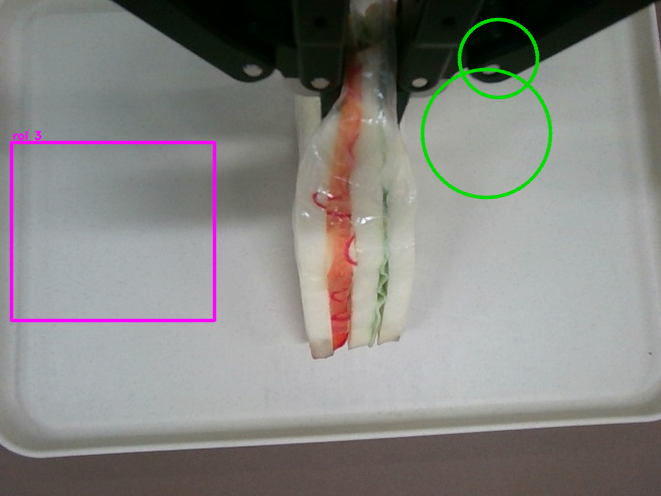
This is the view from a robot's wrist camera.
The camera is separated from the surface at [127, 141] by 22.9 centimeters.
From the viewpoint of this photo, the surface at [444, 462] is 21.7 centimeters away.
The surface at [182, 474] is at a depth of 21.4 centimeters.
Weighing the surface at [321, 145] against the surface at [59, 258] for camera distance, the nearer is the surface at [321, 145].
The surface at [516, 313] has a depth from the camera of 22.3 centimeters.
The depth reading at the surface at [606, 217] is 22.8 centimeters.
